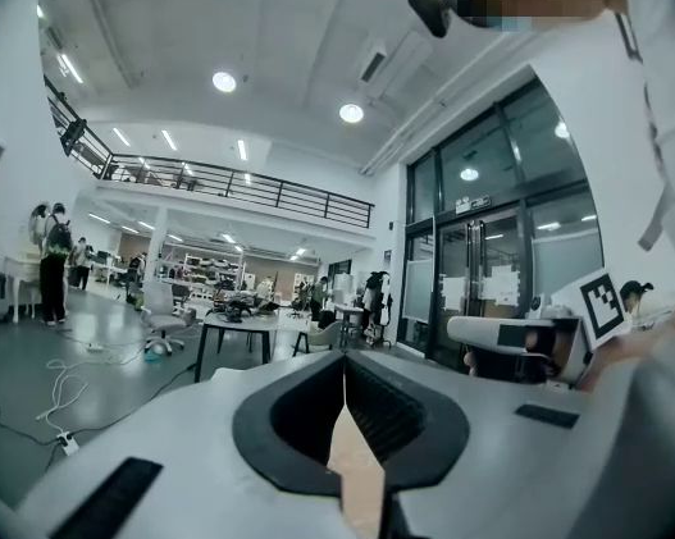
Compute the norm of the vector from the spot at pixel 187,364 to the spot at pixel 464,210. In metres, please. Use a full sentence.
The real-world distance between the spot at pixel 187,364 and the spot at pixel 464,210 is approximately 4.14 m.
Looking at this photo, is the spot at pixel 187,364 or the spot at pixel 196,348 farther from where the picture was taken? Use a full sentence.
Between the spot at pixel 196,348 and the spot at pixel 187,364, the one that lies farther from the camera is the spot at pixel 196,348.
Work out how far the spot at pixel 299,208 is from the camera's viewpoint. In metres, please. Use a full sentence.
The spot at pixel 299,208 lies at roughly 4.33 m from the camera.
